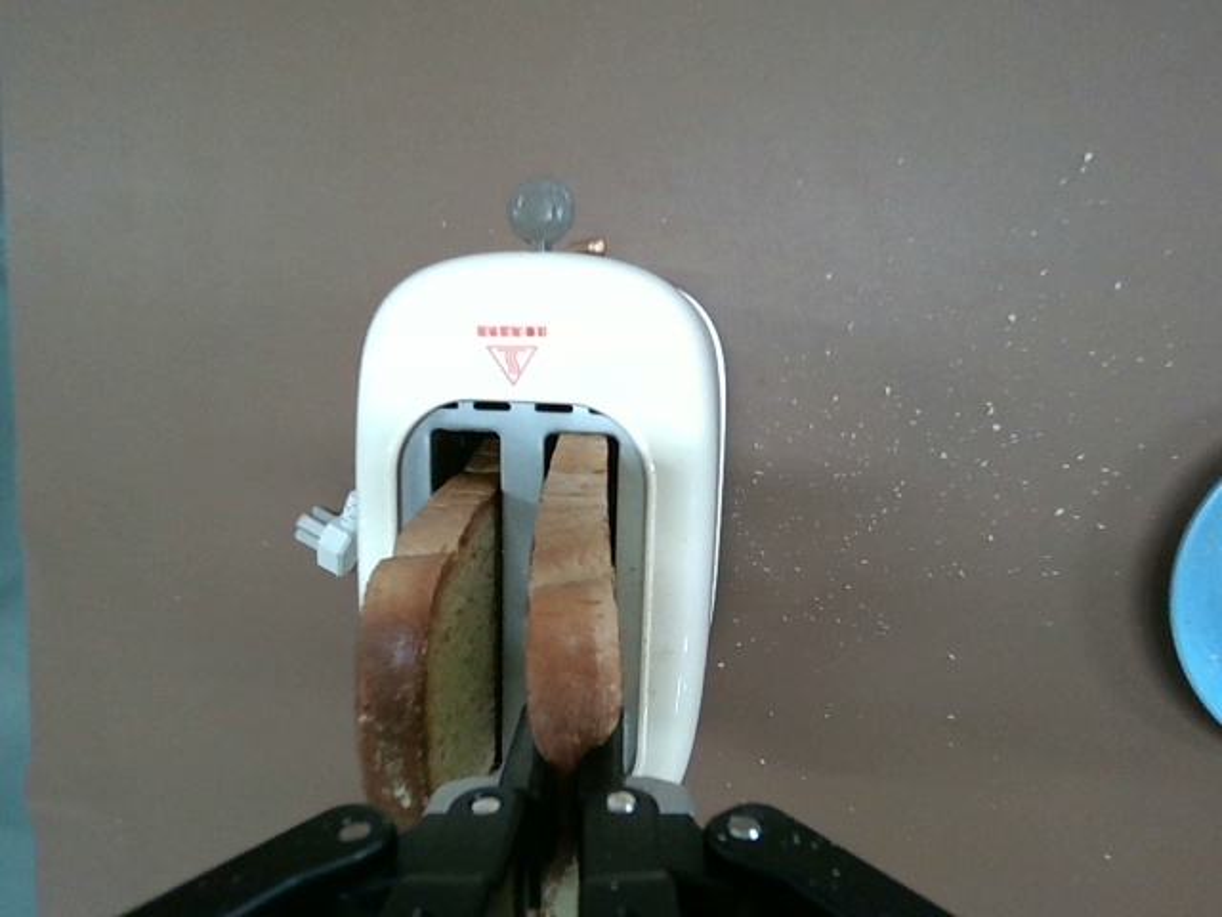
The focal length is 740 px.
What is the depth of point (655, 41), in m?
0.38
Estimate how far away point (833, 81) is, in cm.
36.9
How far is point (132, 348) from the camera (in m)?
0.44
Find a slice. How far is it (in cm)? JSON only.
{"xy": [575, 673], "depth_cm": 13.5}
